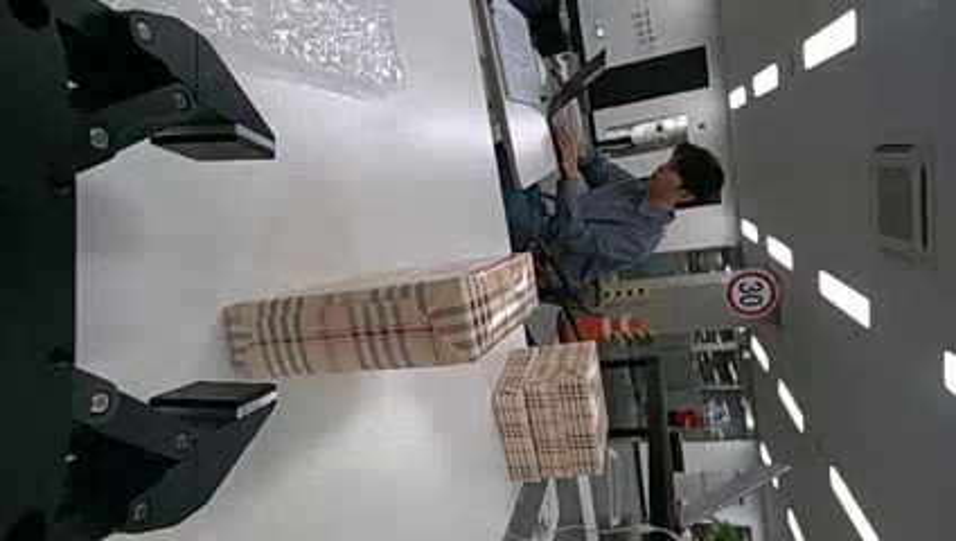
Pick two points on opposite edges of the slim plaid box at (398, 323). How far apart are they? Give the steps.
True span ≈ 13.5 cm
Opposite edges: (230, 350), (537, 301)
Span in the image = √((537 - 230)² + (350 - 301)²) = 311 px
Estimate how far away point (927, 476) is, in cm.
346.3
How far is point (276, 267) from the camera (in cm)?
22.6
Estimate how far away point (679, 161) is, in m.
1.698
